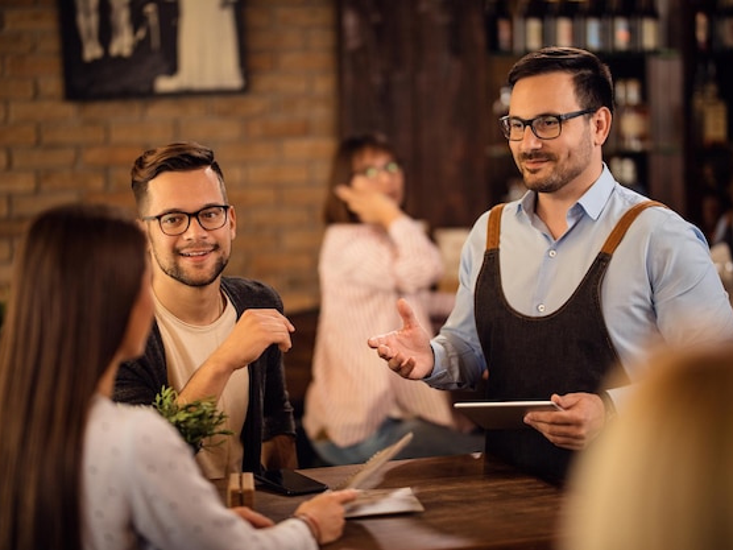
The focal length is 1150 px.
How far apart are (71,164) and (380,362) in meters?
1.99

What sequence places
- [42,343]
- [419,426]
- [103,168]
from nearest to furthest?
[42,343] < [419,426] < [103,168]

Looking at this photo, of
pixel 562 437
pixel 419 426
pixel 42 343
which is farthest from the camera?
pixel 419 426

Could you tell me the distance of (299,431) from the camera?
4863 mm

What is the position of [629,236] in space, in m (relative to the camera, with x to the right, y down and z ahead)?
(0.58, -0.08, 2.51)

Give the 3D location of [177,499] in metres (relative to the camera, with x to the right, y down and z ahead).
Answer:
(-0.27, 0.32, 1.64)

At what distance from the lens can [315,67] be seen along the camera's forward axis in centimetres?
568

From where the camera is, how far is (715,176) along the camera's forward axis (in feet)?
21.3

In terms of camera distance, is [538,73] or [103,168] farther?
[103,168]

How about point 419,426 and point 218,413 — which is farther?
point 419,426

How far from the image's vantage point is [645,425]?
1.18 metres

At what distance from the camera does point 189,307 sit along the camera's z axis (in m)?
2.63

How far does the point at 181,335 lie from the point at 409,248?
1971 millimetres

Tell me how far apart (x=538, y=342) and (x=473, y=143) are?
3341 millimetres

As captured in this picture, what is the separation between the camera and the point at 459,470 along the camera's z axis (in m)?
2.46

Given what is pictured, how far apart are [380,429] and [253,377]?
6.04 feet

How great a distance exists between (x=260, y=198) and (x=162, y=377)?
3.21 meters

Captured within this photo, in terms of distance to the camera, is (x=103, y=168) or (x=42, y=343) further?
(x=103, y=168)

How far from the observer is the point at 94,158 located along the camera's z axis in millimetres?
5476

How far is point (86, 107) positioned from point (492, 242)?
3.22 meters

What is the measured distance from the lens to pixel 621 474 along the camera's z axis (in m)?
1.21

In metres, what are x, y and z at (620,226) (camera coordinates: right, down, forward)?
(0.56, -0.11, 2.54)

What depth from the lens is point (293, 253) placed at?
572cm
